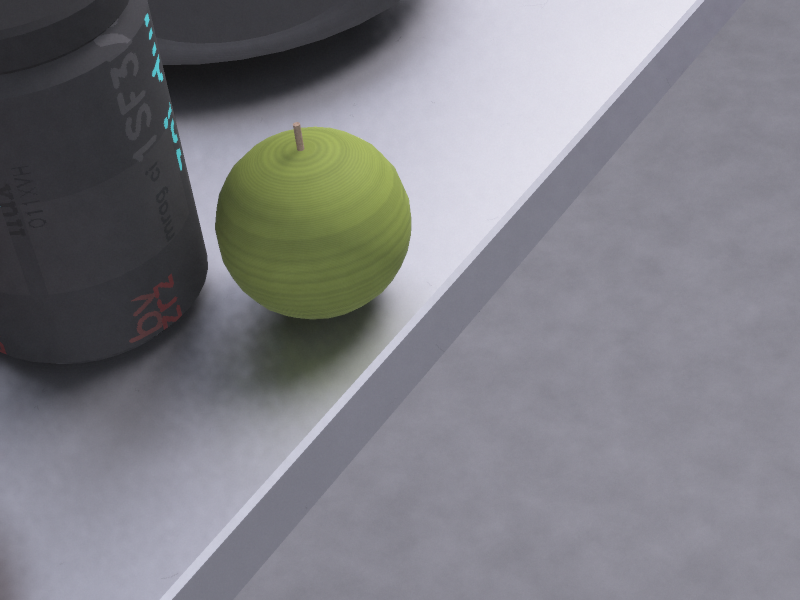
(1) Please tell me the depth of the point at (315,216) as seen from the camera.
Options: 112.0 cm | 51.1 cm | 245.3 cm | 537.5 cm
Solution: 51.1 cm
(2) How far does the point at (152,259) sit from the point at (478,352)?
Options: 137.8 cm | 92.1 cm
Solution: 137.8 cm
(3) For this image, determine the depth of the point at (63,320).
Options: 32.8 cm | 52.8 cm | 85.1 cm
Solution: 52.8 cm
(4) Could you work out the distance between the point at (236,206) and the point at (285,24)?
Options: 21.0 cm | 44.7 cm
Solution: 21.0 cm
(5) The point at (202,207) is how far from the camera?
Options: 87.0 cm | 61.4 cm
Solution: 61.4 cm
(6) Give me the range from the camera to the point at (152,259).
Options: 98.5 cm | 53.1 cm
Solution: 53.1 cm
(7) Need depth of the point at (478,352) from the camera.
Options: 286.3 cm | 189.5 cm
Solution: 189.5 cm
